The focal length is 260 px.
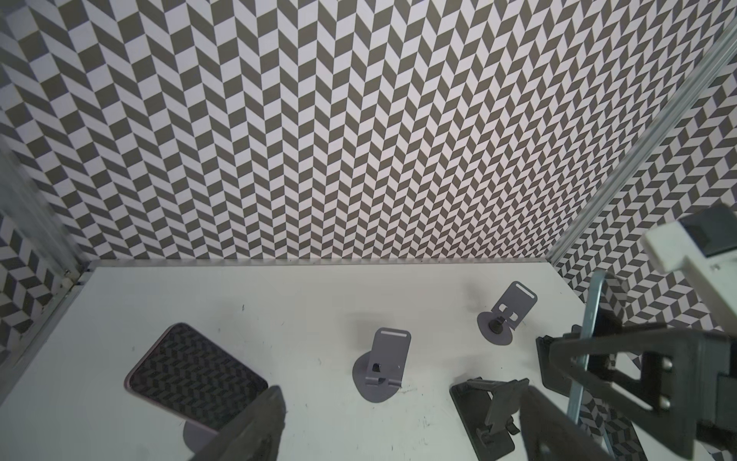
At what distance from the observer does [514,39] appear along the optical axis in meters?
0.431

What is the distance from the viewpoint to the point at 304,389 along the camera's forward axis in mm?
412

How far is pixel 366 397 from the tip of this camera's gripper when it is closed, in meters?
0.378

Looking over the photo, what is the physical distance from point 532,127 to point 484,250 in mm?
337

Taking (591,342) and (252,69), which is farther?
(252,69)

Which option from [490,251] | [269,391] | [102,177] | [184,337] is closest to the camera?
[269,391]

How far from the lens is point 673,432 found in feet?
0.484

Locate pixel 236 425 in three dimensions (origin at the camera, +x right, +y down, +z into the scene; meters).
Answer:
(-0.044, 0.044, 0.070)

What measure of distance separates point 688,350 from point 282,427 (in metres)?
0.214

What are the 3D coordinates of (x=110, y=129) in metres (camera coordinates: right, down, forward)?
(-0.414, -0.166, 0.373)

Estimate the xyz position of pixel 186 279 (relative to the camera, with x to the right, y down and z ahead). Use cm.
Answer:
(-40.3, 4.9, 49.2)

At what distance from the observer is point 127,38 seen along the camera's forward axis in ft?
1.043

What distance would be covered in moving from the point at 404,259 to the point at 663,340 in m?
0.575

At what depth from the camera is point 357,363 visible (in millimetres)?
459

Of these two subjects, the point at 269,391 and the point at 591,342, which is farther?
the point at 591,342

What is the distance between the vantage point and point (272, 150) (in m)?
0.444

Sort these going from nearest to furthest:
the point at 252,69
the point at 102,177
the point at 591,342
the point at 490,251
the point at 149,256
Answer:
the point at 591,342, the point at 252,69, the point at 102,177, the point at 149,256, the point at 490,251

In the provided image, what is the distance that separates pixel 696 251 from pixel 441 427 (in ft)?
1.278

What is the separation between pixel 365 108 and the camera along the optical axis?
44.0 centimetres

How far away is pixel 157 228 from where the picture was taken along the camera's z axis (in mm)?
485

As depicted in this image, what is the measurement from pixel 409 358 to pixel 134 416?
0.404m

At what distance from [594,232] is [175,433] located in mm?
1041

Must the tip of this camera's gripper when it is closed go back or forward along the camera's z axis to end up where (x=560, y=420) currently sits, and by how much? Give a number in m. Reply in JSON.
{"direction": "back", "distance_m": 0.020}

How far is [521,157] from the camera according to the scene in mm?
595

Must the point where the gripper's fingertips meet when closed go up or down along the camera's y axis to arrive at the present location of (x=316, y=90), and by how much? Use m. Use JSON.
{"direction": "up", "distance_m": 0.288}

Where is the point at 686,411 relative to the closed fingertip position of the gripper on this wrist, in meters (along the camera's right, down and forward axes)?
(0.165, 0.033, 0.050)

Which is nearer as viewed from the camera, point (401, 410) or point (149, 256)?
point (401, 410)
